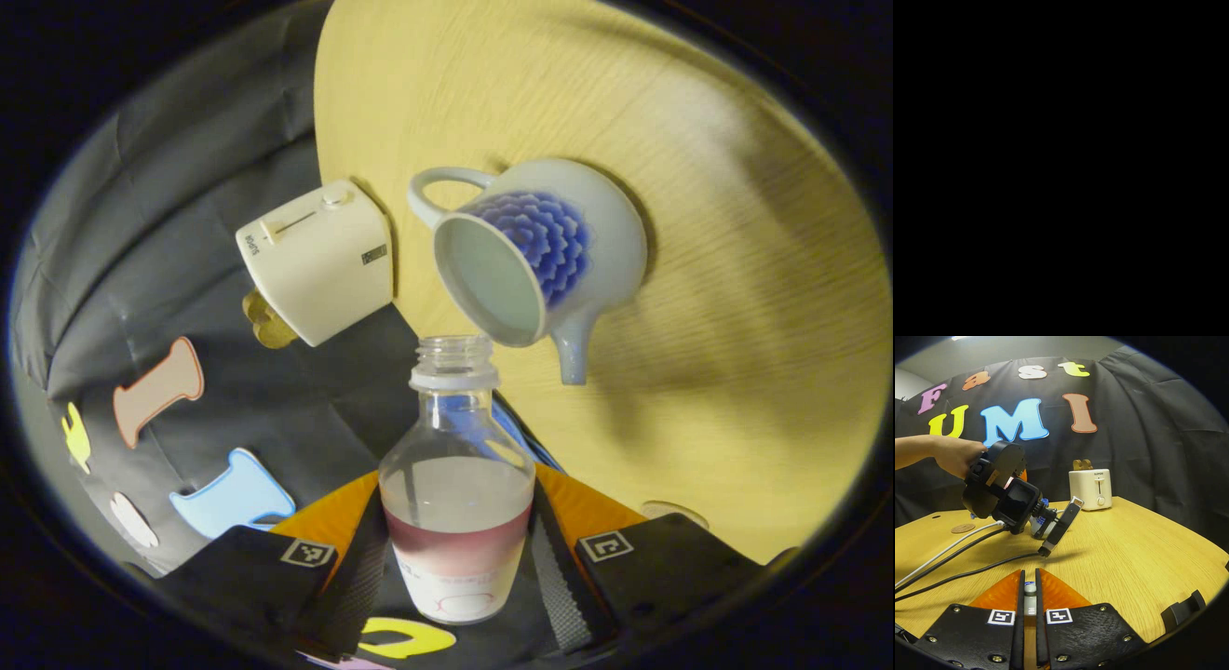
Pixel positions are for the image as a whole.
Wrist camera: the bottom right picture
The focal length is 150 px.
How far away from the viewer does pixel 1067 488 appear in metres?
0.742

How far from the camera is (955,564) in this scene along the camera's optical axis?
21.6 cm

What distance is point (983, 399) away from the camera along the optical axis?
0.577m

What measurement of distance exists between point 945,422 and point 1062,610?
1.026 m

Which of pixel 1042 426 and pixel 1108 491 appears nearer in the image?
pixel 1108 491

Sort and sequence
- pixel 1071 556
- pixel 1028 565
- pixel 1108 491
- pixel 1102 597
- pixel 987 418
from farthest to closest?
pixel 987 418
pixel 1108 491
pixel 1071 556
pixel 1028 565
pixel 1102 597

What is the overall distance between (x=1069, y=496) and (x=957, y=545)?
57.1 cm

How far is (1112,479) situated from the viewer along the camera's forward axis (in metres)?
0.759

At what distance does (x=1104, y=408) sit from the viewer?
0.675 metres

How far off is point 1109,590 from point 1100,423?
0.834 metres

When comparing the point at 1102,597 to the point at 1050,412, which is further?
the point at 1050,412

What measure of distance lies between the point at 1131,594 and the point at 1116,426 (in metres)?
0.851

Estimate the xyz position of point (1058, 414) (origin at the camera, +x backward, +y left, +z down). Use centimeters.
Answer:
(-65.4, -1.1, -51.9)

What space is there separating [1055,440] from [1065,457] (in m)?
0.106

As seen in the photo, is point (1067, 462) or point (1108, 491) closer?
point (1108, 491)

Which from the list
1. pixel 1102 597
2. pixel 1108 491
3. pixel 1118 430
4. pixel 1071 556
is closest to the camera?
pixel 1102 597

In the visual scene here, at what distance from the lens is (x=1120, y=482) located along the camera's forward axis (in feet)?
2.487

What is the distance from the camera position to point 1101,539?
32.0cm

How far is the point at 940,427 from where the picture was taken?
0.543 metres

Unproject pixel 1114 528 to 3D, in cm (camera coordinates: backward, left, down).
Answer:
(-37.2, -14.2, 7.4)

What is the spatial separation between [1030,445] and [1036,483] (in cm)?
22.0

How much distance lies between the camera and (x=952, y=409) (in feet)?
1.781

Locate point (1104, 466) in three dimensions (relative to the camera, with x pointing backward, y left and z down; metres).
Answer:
(-0.743, -0.233, -0.214)
